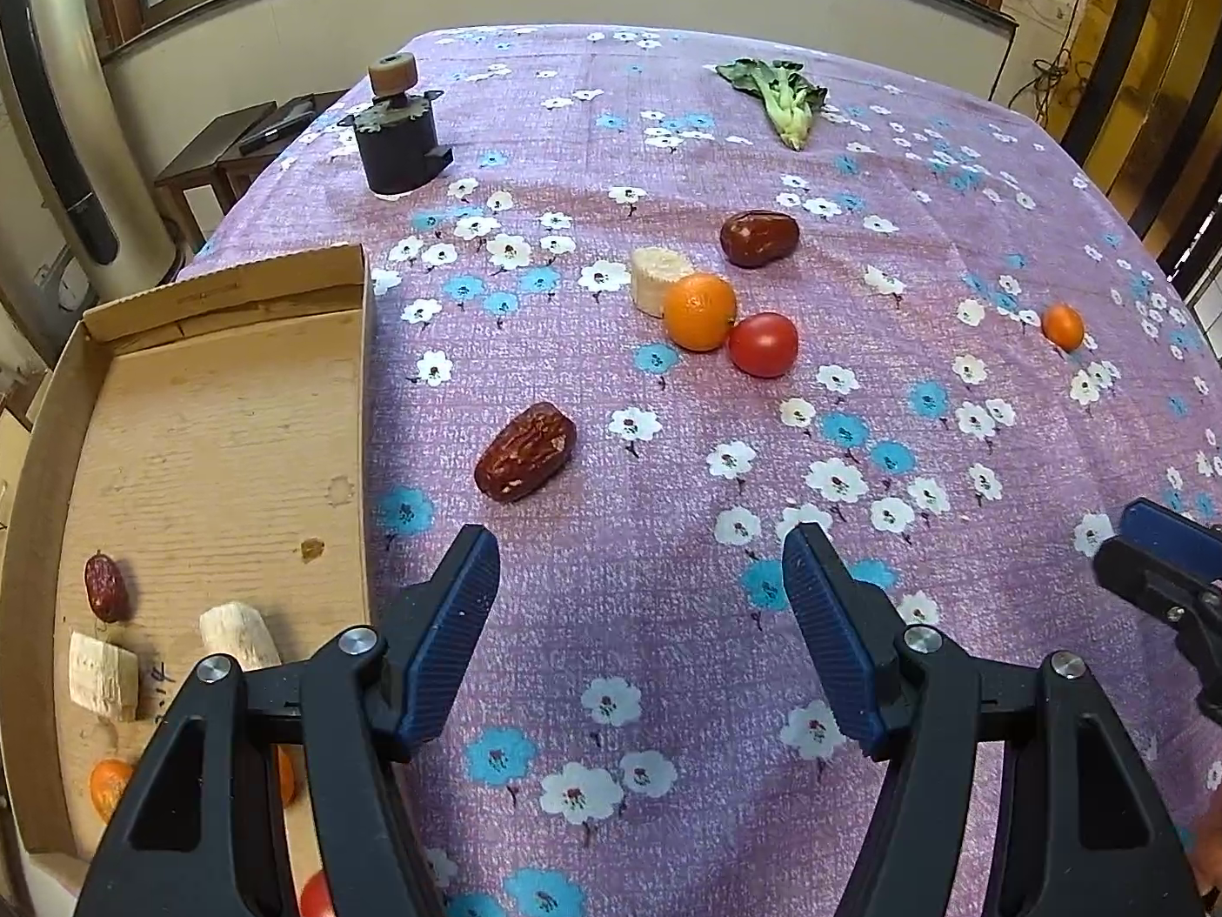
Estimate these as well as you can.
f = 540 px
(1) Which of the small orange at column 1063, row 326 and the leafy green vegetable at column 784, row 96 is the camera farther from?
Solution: the leafy green vegetable
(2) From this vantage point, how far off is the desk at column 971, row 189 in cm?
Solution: 39.7 cm
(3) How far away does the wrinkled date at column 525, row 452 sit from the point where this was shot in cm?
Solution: 19.6 cm
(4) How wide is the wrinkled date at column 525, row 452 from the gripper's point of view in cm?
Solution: 2.6 cm
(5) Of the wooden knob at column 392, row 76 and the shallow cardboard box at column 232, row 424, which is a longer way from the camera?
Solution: the wooden knob
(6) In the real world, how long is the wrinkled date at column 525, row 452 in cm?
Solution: 4.3 cm
